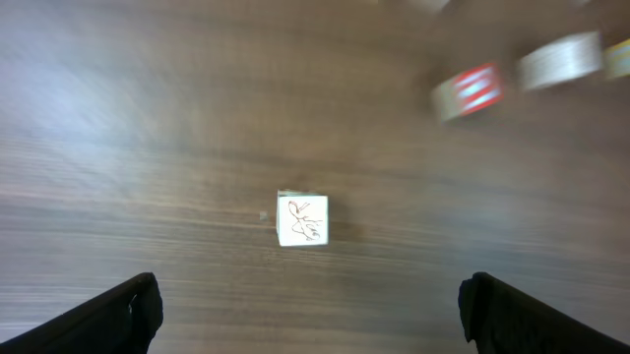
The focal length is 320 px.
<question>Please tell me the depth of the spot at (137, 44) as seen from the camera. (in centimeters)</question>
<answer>24.8 cm</answer>
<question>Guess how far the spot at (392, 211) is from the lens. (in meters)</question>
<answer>0.277 m</answer>
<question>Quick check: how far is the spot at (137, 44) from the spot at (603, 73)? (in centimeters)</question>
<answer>42.9 cm</answer>
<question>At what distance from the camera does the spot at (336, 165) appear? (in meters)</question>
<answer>0.270 m</answer>
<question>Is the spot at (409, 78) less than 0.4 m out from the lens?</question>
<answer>yes</answer>
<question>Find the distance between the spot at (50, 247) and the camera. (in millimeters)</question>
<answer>236 mm</answer>
